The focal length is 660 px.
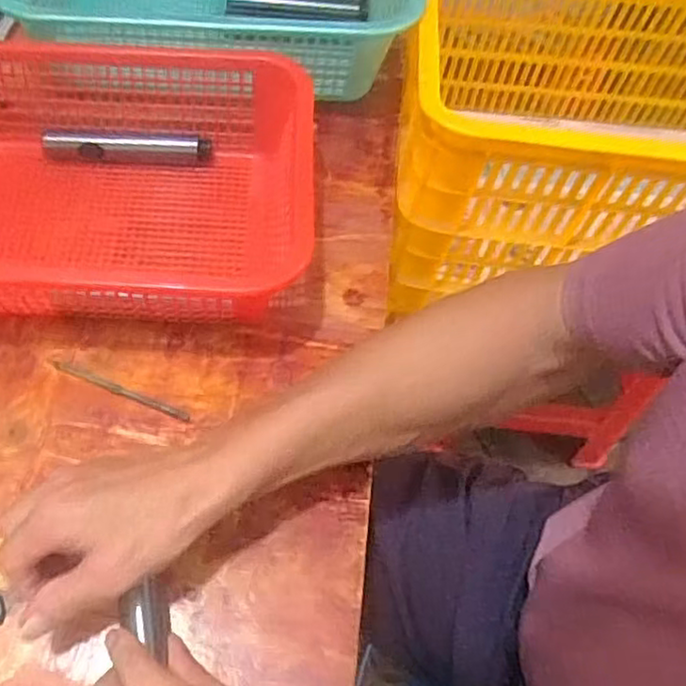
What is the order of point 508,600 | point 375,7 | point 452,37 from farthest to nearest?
point 452,37 → point 375,7 → point 508,600

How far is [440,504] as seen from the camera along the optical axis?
0.557 m

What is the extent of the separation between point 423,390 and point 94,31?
423 mm

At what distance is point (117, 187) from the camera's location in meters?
0.567

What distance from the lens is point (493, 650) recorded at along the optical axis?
0.523 metres

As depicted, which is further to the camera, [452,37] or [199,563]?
[452,37]

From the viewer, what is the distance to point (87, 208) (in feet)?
1.803

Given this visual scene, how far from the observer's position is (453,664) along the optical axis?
524 millimetres

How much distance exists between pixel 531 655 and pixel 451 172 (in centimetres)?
36.9

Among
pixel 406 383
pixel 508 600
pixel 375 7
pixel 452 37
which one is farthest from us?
pixel 452 37

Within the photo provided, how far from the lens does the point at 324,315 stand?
535mm

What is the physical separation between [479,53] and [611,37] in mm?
157

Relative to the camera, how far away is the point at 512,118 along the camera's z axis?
3.260 feet

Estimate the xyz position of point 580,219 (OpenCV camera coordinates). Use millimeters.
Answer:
(199, -108, 620)

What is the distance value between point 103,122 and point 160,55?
8.4cm

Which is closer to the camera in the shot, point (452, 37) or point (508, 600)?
point (508, 600)

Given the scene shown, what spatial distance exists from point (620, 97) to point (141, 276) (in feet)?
2.635

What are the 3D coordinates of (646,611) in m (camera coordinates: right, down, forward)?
(0.131, 0.120, 0.319)

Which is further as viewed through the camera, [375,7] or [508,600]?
[375,7]

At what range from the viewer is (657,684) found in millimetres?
304

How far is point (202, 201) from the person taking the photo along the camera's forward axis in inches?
22.56

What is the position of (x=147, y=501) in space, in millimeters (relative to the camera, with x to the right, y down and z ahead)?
(-109, 87, 346)

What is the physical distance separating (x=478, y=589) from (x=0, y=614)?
0.355m
